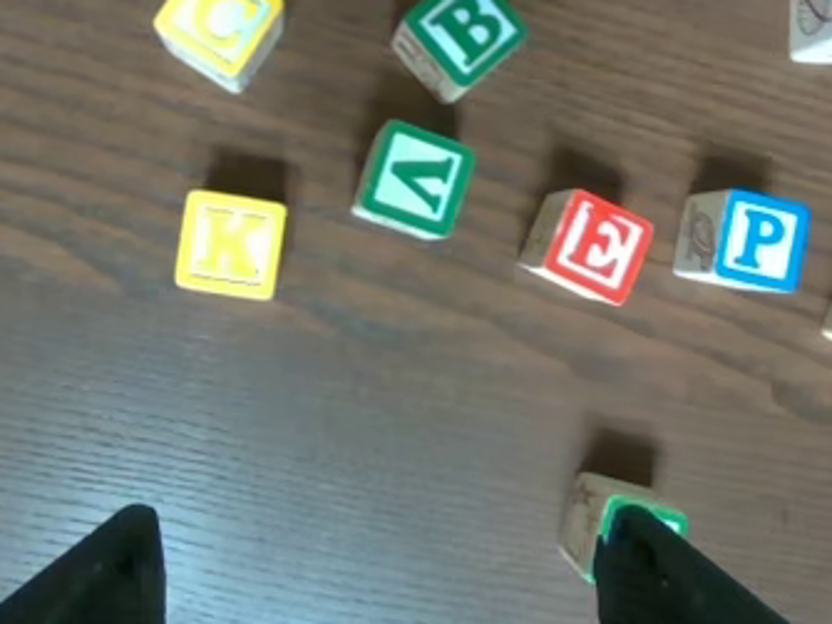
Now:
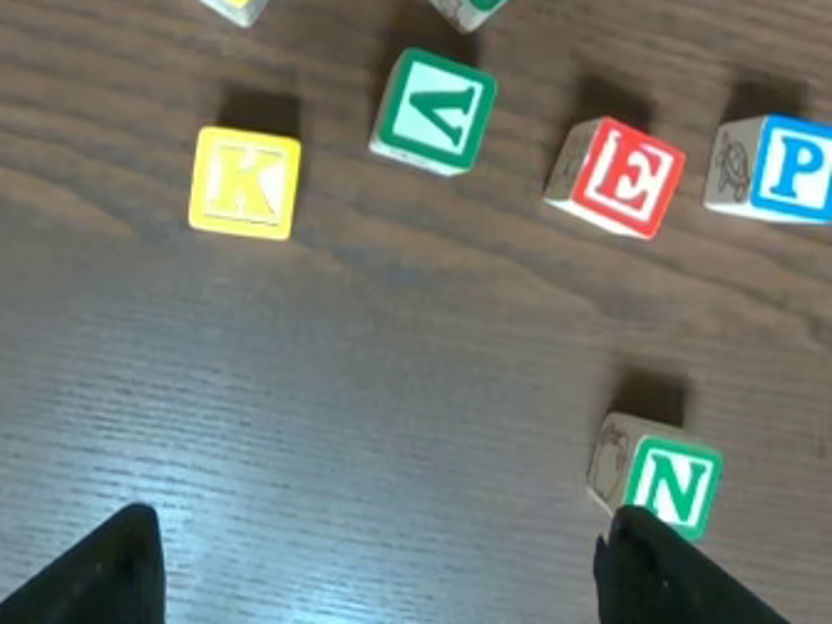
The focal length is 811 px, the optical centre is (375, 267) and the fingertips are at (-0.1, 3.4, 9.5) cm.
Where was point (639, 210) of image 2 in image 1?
[609, 277]
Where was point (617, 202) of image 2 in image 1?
[588, 270]
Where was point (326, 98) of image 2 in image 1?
[312, 163]
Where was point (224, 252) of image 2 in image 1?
[209, 309]
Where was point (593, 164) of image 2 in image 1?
[565, 233]
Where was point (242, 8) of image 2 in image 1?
[233, 77]
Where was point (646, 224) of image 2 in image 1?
[617, 291]
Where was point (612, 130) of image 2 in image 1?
[583, 201]
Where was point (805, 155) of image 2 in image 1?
[767, 227]
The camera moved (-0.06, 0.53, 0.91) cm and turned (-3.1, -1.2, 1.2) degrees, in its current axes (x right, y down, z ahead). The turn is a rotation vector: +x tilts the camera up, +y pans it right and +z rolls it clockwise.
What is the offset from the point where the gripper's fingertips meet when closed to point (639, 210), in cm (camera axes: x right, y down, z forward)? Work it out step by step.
In image 1: (609, 277)
Lens distortion: small
Without the rotation = (609, 277) rotated by (3.1, 1.2, -1.2) degrees = (627, 228)
Parallax in y = 228 - 210 = 18 px
Pixels from centre = 228 - 267 = -39 px
Depth = (focal length · move down - pixels from centre · move ahead) / parallax = (811 · 0.53 - (-39) · 0.91) / 18 = (429.83 - (-35.49)) / 18 = 465.32 / 18 = 25.9 cm
Right of the camera = (x - centre x) · depth / focal length = (639 - 375) · 25.9 / 811 = 8.4 cm
Down from the camera = (y - centre y) · depth / focal length = (210 - 267) · 25.9 / 811 = -1.8 cm
From the fingertips = (right, down, depth) - fingertips = (8.4, -1.8, 25.9) - (-0.1, 3.4, 9.5) = (8.5, -5.2, 16.4) cm
Between the fingers? no
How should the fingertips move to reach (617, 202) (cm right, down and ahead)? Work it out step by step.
In image 1: (588, 270)
Lens distortion: small
Without the rotation = (588, 270) rotated by (3.1, 1.2, -1.2) degrees = (606, 221)
Parallax in y = 221 - 202 = 19 px
Pixels from centre = 221 - 267 = -46 px
Depth = (focal length · move down - pixels from centre · move ahead) / parallax = (811 · 0.53 - (-46) · 0.91) / 19 = (429.83 - (-41.86)) / 19 = 471.69 / 19 = 24.8 cm
Right of the camera = (x - centre x) · depth / focal length = (617 - 375) · 24.8 / 811 = 7.4 cm
Down from the camera = (y - centre y) · depth / focal length = (202 - 267) · 24.8 / 811 = -2.0 cm
From the fingertips = (right, down, depth) - fingertips = (7.4, -2.0, 24.8) - (-0.1, 3.4, 9.5) = (7.5, -5.4, 15.3) cm
Between the fingers? no
